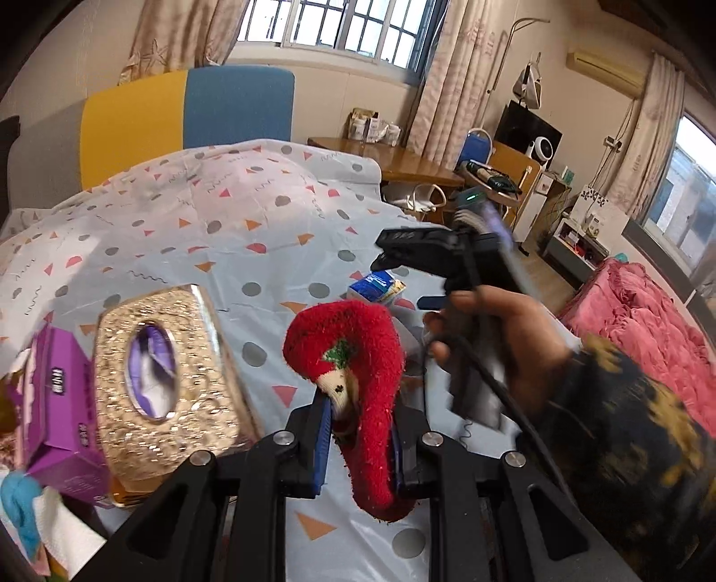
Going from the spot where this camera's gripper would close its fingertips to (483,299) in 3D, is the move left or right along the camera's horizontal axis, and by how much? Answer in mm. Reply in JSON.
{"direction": "right", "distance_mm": 90}

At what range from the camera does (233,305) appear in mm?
333

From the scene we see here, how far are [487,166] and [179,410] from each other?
1.900m

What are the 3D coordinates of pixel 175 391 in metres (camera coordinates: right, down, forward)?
(-0.115, 0.050, 0.144)

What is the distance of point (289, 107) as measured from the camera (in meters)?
0.734

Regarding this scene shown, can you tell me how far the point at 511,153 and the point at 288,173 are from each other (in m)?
1.835

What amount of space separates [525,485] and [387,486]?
1.56 inches

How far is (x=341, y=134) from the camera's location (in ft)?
3.791

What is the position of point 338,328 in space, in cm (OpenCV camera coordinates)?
(-0.6, 0.5, 9.7)

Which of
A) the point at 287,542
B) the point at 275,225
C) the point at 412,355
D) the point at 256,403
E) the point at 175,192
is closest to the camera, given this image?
the point at 287,542

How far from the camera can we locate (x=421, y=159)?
115.8 centimetres

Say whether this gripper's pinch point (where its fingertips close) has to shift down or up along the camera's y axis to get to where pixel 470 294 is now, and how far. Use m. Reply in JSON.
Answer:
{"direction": "up", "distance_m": 0.049}

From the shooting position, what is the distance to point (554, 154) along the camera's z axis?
1.685 metres

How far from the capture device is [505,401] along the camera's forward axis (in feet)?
0.471

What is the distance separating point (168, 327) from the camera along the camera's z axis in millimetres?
174

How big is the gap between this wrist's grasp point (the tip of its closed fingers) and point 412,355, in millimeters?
222

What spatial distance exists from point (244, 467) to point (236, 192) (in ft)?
1.779

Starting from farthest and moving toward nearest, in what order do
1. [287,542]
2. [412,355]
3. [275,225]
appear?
[275,225] → [412,355] → [287,542]

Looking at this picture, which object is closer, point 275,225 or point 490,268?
point 490,268

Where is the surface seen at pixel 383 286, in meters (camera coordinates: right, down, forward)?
(0.040, -0.038, 0.382)

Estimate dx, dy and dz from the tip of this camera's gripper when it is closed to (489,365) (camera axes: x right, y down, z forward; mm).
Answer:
(91, 0, 38)

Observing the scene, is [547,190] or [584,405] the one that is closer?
[584,405]

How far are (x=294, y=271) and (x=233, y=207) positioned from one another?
211 millimetres

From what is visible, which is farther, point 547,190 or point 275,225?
point 547,190

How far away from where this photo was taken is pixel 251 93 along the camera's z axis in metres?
0.635

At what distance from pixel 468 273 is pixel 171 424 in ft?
0.755

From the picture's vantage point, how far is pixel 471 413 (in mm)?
160
